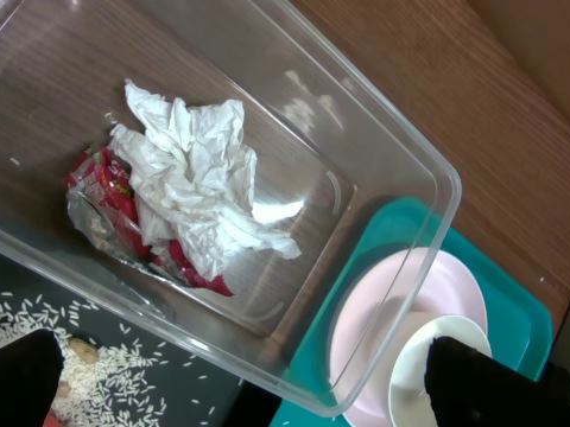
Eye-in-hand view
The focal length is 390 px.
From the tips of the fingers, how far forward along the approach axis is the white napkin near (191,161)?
185 millimetres.
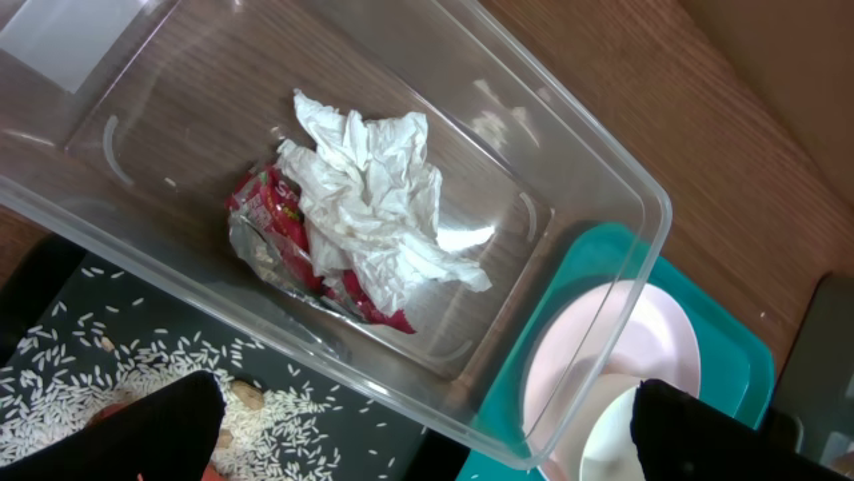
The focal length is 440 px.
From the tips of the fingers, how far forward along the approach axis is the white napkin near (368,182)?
185 millimetres.
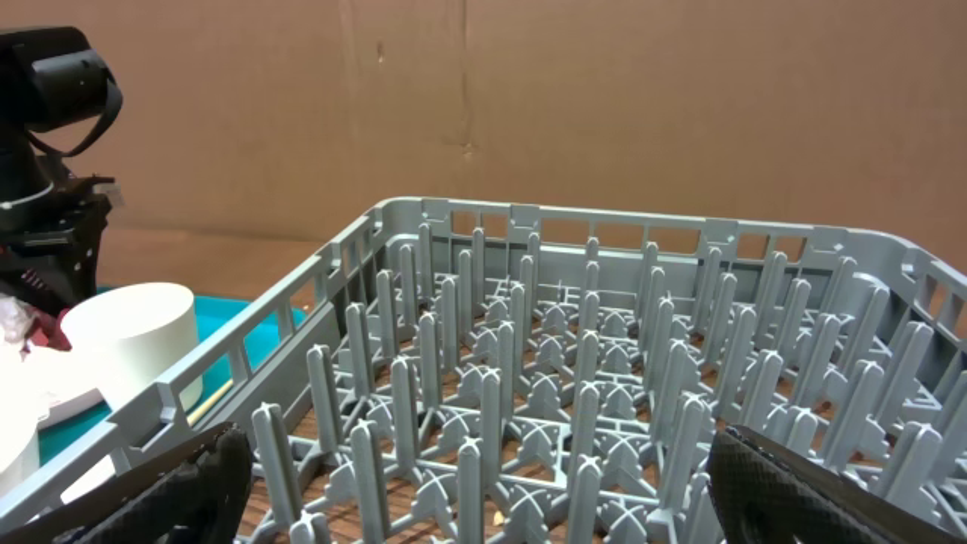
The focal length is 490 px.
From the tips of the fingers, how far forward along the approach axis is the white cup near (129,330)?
203 millimetres.
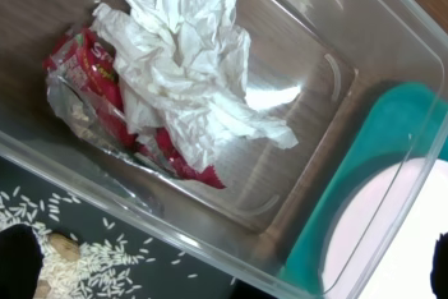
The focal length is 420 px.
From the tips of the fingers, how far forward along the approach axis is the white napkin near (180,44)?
185 millimetres.
